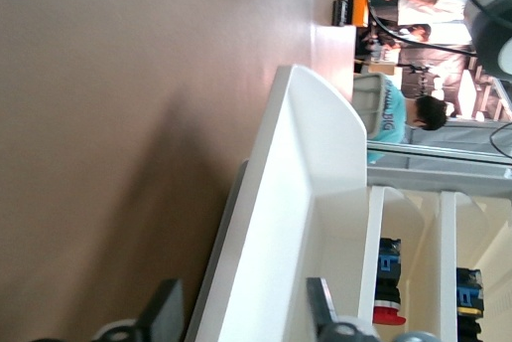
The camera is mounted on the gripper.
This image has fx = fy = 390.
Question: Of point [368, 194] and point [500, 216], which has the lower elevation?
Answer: It's point [368, 194].

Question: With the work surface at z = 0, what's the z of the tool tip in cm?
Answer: I'd estimate 10.6 cm.

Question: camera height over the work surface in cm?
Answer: The camera is at 15.7 cm.

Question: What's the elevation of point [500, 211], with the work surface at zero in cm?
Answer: It's 26.6 cm up.

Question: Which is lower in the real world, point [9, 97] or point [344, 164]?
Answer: It's point [9, 97].

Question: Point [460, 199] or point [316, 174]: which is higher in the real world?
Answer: It's point [460, 199].

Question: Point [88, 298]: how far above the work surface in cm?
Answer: It's 0.0 cm up.

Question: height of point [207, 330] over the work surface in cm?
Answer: Its height is 7.7 cm.

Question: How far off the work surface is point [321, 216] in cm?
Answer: Its height is 9.8 cm.

